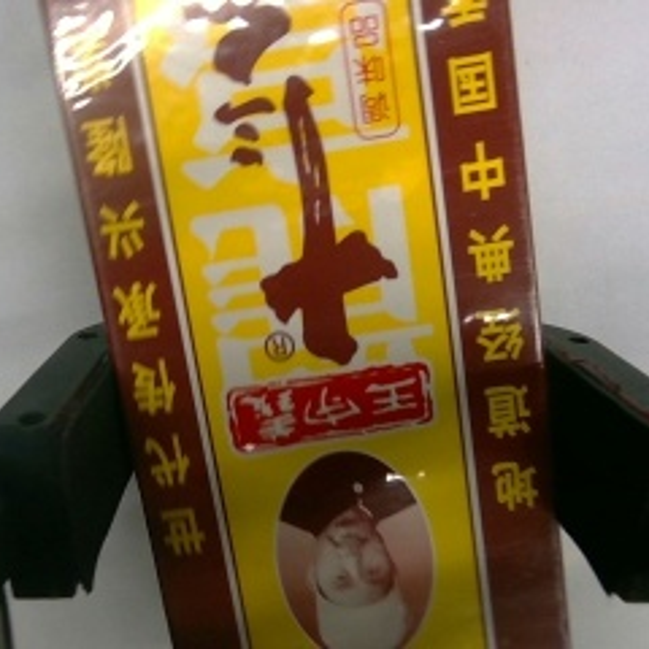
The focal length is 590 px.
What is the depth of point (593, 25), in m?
0.096
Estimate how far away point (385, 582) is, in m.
0.077
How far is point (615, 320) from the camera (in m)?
0.105
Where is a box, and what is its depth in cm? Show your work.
Pixel: (296, 128)
Edges: (112, 341), (534, 300)
Size in pixels = sqrt((534 - 112)^2 + (341 - 300)^2) = 424 px
Real size ≈ 5.2 cm
Distance = focal length * real size / size in pixels = 590 * 5.2 / 424 = 7.2 cm
